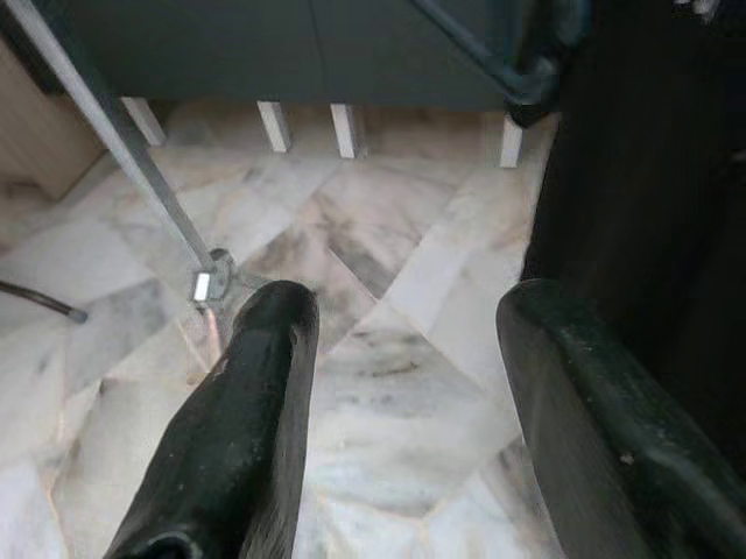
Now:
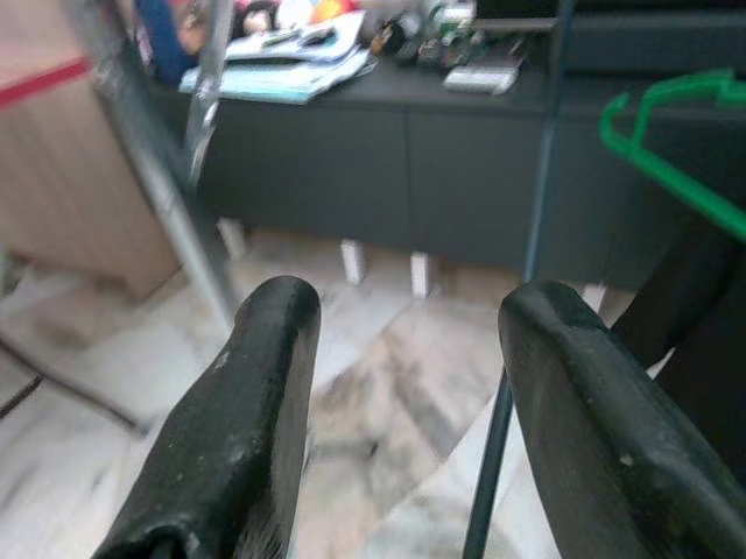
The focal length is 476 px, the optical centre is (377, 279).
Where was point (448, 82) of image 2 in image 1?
out of view
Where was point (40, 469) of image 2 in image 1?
out of view
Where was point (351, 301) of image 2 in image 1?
[279, 170]
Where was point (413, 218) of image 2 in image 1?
[323, 61]
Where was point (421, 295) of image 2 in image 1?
[349, 155]
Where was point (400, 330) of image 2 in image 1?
[331, 191]
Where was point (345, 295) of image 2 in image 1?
[273, 166]
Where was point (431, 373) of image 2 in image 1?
[364, 225]
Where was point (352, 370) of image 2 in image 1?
[286, 234]
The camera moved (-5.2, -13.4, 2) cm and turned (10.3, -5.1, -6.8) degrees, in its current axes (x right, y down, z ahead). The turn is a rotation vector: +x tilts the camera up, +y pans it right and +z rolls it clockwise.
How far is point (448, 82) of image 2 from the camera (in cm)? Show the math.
Match in image 1: out of view, so can't triangulate
Depth by eye: about 81.9 cm
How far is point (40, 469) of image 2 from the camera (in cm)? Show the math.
Match in image 1: out of view, so can't triangulate
Depth by eye: about 97.8 cm
